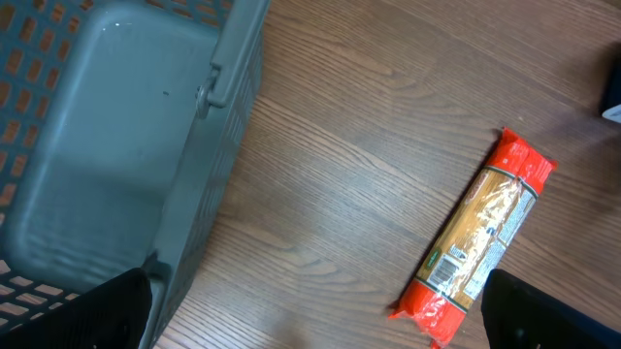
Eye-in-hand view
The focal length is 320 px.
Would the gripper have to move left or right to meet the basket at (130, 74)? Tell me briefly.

For the basket, it's left.

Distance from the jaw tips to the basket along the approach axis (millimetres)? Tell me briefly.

That'd be 358 mm.

